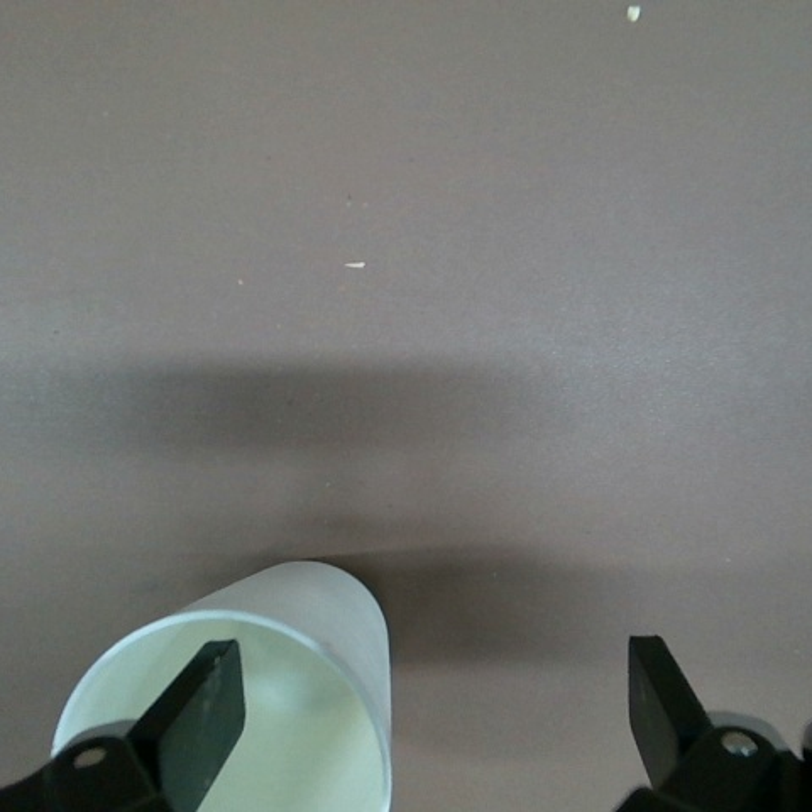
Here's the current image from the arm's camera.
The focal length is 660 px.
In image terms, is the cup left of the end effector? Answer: yes
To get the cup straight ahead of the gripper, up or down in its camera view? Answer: up
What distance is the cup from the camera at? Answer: approx. 0.150 meters
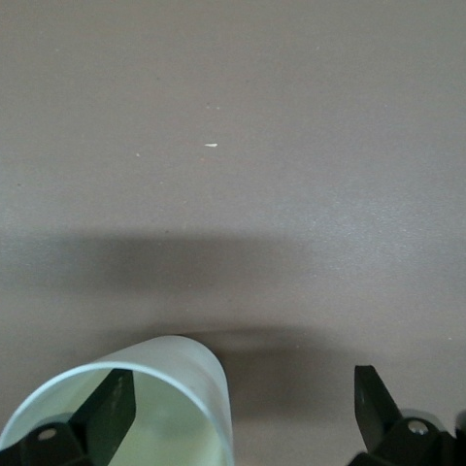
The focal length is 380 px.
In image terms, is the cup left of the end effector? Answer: yes
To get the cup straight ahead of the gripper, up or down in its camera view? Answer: down
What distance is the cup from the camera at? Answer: approx. 0.192 meters
